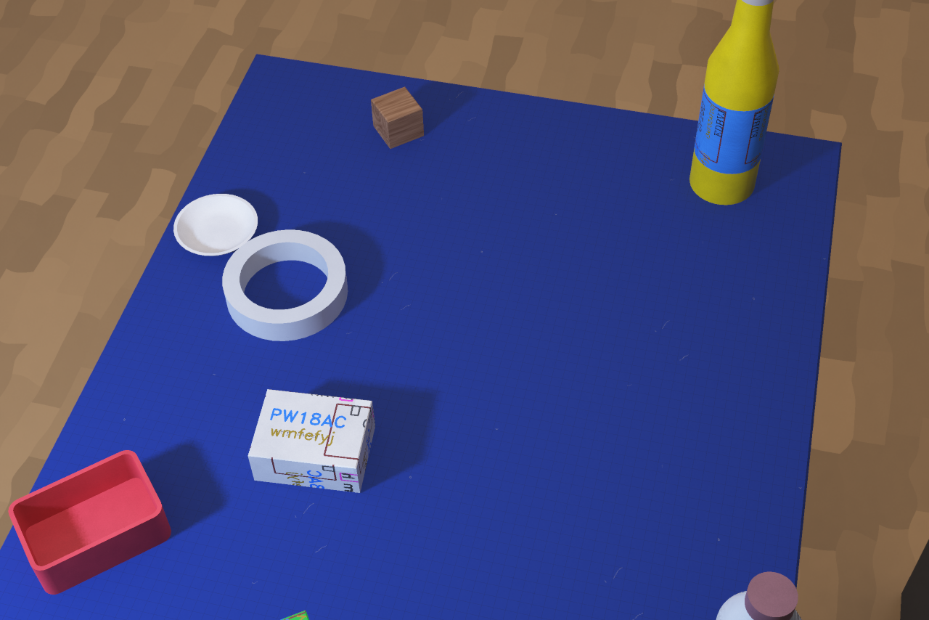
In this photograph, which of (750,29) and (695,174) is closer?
(750,29)

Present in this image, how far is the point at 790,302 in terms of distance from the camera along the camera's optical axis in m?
1.16

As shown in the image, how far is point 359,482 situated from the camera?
103.9 cm

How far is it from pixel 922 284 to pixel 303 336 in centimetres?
142.4

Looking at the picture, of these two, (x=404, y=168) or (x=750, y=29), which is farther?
(x=404, y=168)

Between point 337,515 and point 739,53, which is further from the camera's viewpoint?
point 739,53

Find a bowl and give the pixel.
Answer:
[215,224]

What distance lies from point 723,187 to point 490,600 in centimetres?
44.8

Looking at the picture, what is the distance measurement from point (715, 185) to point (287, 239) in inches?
15.18

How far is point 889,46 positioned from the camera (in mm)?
2623

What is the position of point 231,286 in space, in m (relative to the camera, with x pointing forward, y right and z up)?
(1.150, -0.199, 0.020)

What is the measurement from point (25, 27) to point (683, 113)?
1318 millimetres

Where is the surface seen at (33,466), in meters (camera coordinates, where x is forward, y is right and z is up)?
(2.054, -0.657, -0.238)

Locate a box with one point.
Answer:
[312,441]

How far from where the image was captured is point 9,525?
199.1 cm

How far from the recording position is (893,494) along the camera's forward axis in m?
1.99

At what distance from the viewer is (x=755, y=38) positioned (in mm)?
1098

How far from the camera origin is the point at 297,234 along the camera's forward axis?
46.69 inches

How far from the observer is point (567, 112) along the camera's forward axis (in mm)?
1311
